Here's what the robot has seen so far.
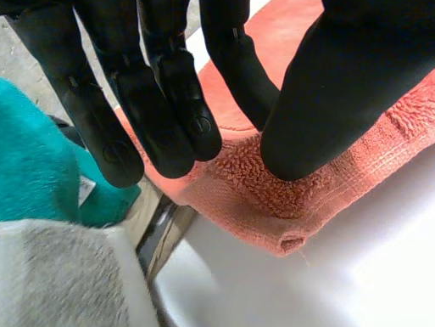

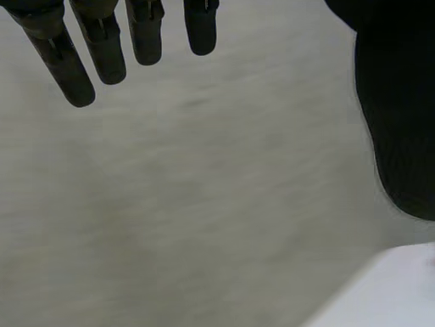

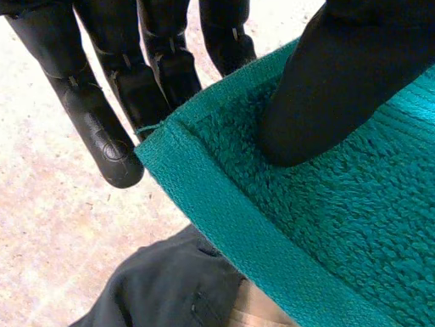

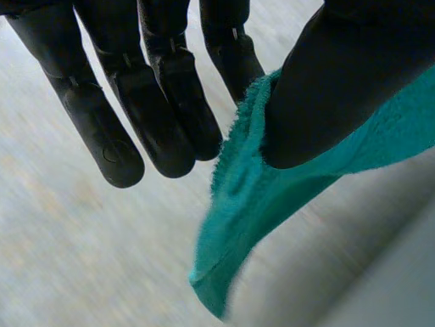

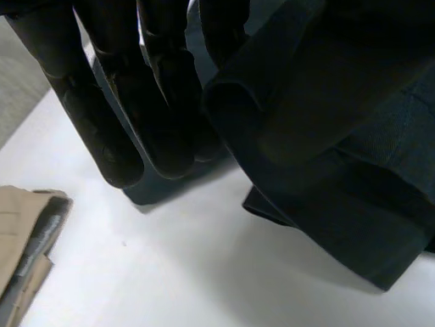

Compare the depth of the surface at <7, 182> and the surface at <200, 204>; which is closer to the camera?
surface at <200, 204>

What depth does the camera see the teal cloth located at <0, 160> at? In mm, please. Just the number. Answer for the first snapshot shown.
204

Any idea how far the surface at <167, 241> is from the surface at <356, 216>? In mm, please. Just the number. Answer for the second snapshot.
527

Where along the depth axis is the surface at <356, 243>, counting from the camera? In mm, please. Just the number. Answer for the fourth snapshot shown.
552

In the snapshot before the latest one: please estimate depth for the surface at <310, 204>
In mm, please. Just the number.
561

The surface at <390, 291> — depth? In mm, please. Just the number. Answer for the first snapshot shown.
156

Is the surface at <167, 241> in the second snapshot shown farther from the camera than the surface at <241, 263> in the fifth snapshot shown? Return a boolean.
true

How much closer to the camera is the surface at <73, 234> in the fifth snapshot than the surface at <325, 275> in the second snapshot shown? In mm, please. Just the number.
448

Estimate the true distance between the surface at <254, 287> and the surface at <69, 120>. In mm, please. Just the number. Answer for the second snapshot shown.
506

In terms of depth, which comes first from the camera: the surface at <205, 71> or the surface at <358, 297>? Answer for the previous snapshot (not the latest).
surface at <358, 297>

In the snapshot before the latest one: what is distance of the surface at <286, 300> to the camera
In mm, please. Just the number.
517

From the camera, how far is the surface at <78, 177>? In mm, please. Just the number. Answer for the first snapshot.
232

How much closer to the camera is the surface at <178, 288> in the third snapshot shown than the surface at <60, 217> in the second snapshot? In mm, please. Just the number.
402

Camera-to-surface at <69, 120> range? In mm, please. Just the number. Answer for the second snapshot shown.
643

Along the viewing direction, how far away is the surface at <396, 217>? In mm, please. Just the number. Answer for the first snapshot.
182

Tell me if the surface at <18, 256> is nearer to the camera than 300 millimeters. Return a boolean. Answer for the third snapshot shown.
false

